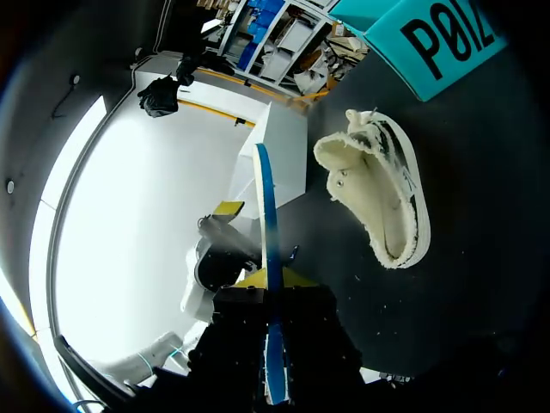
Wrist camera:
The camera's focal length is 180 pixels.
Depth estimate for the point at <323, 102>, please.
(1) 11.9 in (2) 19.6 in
2
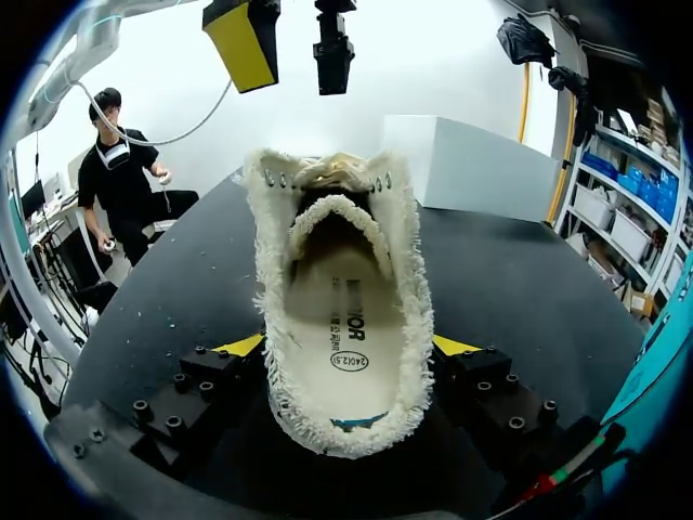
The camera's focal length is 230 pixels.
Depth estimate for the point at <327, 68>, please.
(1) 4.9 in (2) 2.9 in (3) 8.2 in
1
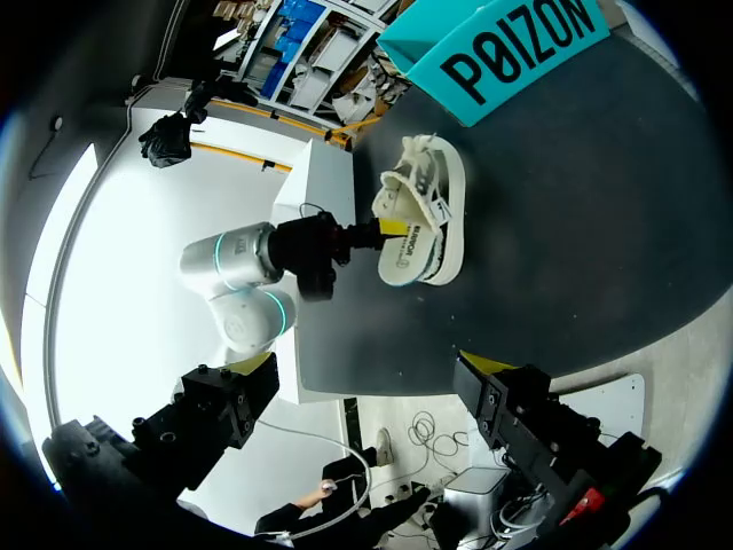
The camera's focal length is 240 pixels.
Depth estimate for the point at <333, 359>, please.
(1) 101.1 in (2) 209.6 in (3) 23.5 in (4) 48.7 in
3
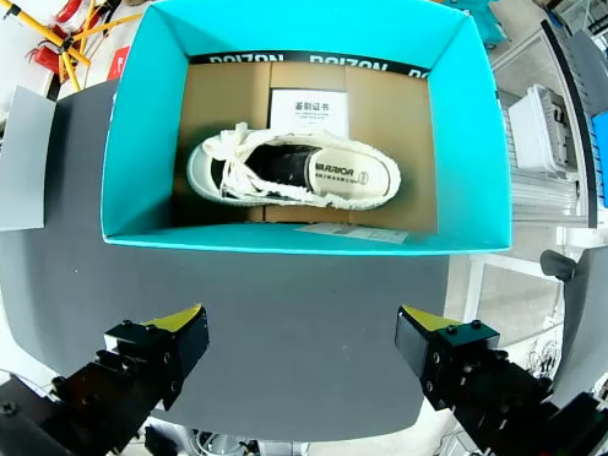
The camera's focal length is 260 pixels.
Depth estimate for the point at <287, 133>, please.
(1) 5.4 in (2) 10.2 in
2
